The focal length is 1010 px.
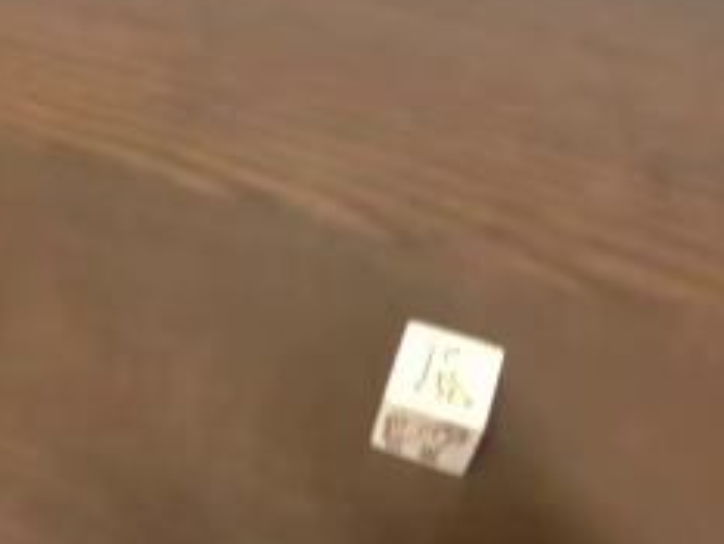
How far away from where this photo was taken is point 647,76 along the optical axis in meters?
0.455

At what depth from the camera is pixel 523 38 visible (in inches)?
18.11

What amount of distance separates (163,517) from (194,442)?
26 mm

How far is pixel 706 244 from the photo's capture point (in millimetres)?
394

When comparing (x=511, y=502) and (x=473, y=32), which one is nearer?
(x=511, y=502)

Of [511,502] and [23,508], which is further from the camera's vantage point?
[511,502]

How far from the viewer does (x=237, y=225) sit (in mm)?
367

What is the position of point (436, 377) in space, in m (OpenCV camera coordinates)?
(0.021, 0.031, 0.301)

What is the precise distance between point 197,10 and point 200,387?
0.647ft

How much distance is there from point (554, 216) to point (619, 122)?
0.066 metres

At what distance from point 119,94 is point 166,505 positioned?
183 mm

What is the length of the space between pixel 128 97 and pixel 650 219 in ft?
0.687

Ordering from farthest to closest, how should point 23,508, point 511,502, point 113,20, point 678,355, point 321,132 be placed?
1. point 113,20
2. point 321,132
3. point 678,355
4. point 511,502
5. point 23,508

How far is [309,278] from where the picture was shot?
356mm

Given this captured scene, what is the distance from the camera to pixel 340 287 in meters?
0.355

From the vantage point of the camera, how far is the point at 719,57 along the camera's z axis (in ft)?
1.549

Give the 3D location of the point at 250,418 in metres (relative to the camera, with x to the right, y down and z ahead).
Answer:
(-0.036, 0.046, 0.316)

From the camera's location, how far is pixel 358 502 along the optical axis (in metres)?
0.304

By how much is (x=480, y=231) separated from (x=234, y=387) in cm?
11.5

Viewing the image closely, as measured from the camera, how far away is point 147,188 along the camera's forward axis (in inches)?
14.63

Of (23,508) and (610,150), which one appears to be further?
(610,150)

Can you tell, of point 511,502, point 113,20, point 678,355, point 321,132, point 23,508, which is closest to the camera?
point 23,508

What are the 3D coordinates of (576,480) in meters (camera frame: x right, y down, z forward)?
(0.065, 0.064, 0.321)
